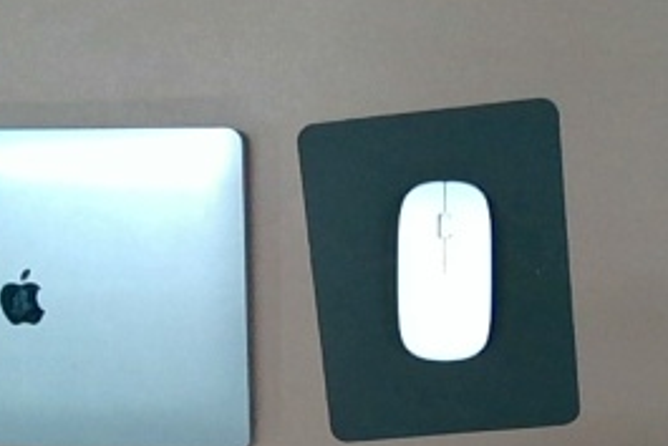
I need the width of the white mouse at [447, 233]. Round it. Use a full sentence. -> From the image, the width of the white mouse at [447, 233] is estimated at 6 cm.
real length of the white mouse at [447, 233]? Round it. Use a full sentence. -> The longest visible dimension of the white mouse at [447, 233] is 11 cm.
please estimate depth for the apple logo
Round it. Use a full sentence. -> The apple logo appears at a camera distance of 64 cm.
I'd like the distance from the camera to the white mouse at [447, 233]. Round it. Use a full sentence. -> Measured from the camera, the white mouse at [447, 233] is 61 cm away.
